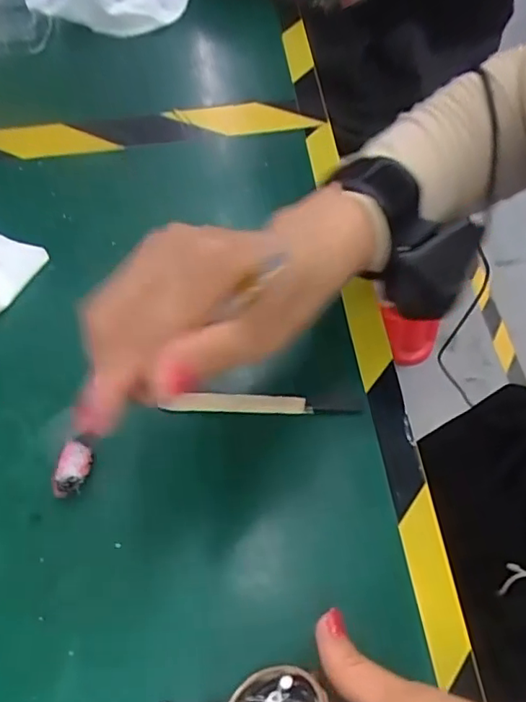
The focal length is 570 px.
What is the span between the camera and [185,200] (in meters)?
0.54

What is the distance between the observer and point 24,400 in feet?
1.07

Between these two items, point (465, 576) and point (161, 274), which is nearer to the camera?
point (161, 274)

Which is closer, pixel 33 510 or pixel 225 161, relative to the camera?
pixel 33 510

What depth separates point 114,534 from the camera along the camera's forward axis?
0.911 feet

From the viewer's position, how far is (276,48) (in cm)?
73.3

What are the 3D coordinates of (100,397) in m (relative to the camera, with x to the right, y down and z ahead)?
(-0.062, 0.018, 0.219)

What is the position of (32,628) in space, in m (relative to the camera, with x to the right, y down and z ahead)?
(-0.107, 0.129, 0.259)

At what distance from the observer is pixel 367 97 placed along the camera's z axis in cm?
74.3

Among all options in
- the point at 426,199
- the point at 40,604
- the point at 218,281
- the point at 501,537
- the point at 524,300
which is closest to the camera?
the point at 218,281

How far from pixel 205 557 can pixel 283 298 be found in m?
0.14

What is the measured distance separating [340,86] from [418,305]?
1.683 feet

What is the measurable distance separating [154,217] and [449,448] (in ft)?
1.12

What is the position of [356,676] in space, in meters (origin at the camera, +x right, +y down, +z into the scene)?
(0.037, 0.129, 0.220)

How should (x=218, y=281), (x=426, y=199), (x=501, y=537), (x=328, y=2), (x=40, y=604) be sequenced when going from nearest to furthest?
(x=218, y=281)
(x=40, y=604)
(x=426, y=199)
(x=501, y=537)
(x=328, y=2)

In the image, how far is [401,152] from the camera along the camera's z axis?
0.32 metres

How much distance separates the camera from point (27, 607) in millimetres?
263

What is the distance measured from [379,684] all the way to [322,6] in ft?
1.95

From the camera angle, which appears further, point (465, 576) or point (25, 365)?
point (465, 576)

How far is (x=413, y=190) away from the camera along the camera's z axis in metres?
0.30

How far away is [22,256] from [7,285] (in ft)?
0.08

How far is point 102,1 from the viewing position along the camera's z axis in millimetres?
533

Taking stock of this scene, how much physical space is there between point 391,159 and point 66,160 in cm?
27.9
